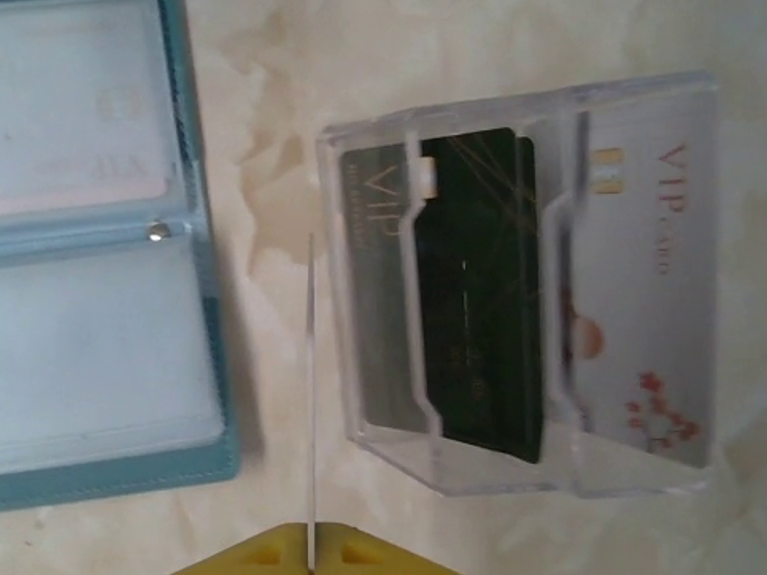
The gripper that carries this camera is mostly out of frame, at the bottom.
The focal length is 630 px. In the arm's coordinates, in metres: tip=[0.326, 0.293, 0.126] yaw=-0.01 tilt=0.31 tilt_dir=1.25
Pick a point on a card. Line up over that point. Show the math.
Card: at (313, 394)
Going straight down, the gripper lands at: (275, 374)
Gap right in the picture ≈ 0.012 m
Gap up in the picture ≈ -0.007 m
Picture right, in the arm's axes = (cos(yaw), sin(yaw)) = (cos(-0.01), sin(-0.01)) = (1.000, -0.010)
Picture up, in the arm's axes = (-sin(yaw), cos(yaw)) = (0.010, 1.000)
Move = gap right × picture right + gap up × picture up = 0.012 × (1.000, -0.010) + (-0.007) × (0.010, 1.000) = (0.012, -0.007) m
New position = tip + move = (0.326, 0.293) + (0.012, -0.007) = (0.338, 0.286) m
Length of the move = √(0.012² + (-0.007)²) = 0.014 m
Already lined up (within 0.02 m)? 0.014 < 0.02, so yes
